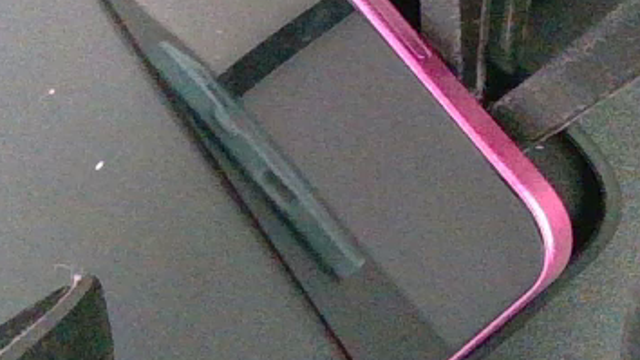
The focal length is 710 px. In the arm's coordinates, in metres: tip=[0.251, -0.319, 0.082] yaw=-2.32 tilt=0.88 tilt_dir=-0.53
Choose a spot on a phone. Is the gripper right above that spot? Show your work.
Phone: pixel (308, 132)
Spot straight below the gripper: (436, 345)
Offset right in the picture ~ -0.025 m
Offset up in the picture ~ 0.044 m
Picture right, in the arm's axes = (cos(yaw), sin(yaw)) = (cos(-2.32), sin(-2.32)) = (-0.681, -0.732)
Picture up, in the arm's axes = (-sin(yaw), cos(yaw)) = (0.732, -0.681)
Move = offset right * picture right + offset up * picture up = -0.025 * (-0.681, -0.732) + 0.044 * (0.732, -0.681) = (0.049, -0.012) m
Goal = tip + move = (0.251, -0.319) + (0.049, -0.012) = (0.300, -0.331) m
Length of the move = sqrt(0.049**2 + (-0.012)**2) = 0.050 m
Lined up (within 0.02 m)? 0.050 >= 0.02, so no
